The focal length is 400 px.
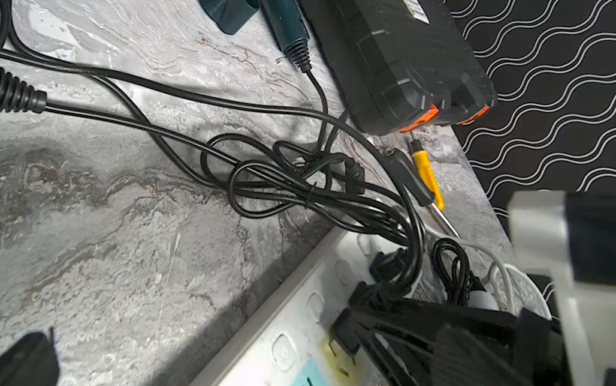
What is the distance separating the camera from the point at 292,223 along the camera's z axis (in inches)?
13.31

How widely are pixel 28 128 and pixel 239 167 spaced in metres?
0.145

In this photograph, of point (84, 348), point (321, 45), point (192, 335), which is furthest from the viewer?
point (321, 45)

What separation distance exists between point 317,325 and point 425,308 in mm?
66

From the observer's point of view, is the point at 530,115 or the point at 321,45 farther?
the point at 530,115

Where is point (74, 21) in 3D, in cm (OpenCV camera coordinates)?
(-16.1, -10.9, 24.3)

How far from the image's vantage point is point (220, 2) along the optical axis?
346 mm

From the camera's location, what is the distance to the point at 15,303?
0.578 ft

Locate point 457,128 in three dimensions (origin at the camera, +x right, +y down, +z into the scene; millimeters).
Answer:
(266, -117, 775)

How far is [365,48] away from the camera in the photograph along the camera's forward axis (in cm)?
44.3

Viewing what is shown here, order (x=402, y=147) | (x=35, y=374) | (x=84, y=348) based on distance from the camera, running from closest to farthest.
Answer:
1. (x=35, y=374)
2. (x=84, y=348)
3. (x=402, y=147)

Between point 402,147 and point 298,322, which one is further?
point 402,147

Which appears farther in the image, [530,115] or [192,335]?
[530,115]

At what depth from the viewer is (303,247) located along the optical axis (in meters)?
0.338

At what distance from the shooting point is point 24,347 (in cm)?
8.4

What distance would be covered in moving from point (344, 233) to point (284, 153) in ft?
0.273

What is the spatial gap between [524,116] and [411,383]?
0.576 meters

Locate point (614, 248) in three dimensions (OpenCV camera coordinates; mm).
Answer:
(121, 19, 188)

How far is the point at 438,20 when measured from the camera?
0.637 metres

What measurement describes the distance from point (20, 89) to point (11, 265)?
0.259ft

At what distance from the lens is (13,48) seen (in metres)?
0.206

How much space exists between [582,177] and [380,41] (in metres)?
0.423

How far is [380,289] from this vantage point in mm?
282
